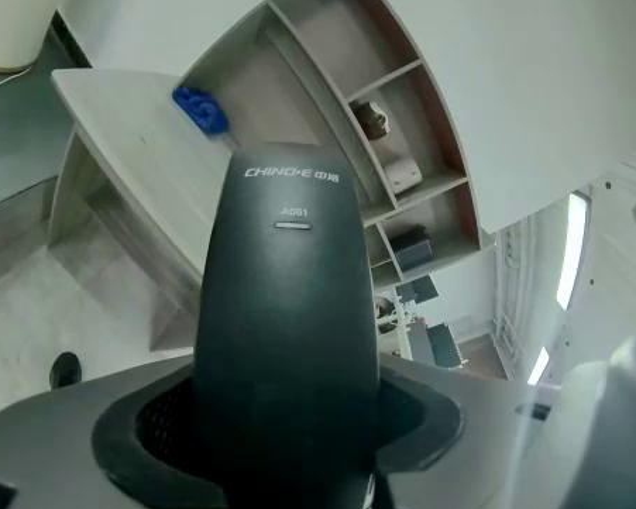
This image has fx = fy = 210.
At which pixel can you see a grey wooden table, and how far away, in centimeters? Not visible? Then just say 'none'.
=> (124,152), 24.5 centimeters
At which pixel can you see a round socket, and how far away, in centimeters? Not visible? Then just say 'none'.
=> none
